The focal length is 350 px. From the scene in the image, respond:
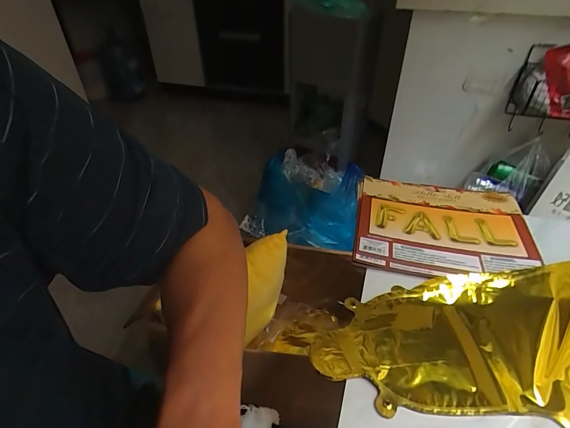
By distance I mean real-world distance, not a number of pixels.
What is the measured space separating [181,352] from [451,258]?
0.289 meters

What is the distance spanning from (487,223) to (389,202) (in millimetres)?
118

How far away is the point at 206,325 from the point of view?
0.272 metres

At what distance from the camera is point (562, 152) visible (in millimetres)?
810

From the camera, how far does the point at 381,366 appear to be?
28.5 cm

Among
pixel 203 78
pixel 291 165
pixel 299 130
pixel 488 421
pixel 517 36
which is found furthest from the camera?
pixel 203 78

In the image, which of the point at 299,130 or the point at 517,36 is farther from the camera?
the point at 299,130

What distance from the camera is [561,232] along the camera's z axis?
16.42 inches

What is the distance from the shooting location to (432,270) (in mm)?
366

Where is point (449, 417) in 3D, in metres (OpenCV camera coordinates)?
(0.122, 0.152, 0.258)

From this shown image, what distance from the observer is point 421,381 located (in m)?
0.276

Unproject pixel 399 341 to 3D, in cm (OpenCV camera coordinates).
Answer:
(9.9, 11.1, 30.1)

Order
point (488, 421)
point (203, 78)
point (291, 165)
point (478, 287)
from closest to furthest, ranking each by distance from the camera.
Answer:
1. point (488, 421)
2. point (478, 287)
3. point (291, 165)
4. point (203, 78)

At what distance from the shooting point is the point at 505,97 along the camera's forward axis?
81.0cm

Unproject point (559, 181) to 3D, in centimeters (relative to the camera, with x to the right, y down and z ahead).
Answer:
(59.0, -6.9, 74.3)

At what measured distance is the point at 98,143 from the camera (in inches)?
9.70

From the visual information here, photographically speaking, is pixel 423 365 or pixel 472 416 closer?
pixel 472 416

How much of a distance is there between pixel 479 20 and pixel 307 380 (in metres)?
0.809

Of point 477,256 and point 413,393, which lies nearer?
point 413,393

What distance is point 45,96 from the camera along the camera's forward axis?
0.206 metres

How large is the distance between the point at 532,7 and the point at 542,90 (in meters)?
0.158

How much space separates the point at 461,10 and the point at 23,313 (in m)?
0.856

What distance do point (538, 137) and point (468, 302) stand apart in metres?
0.672
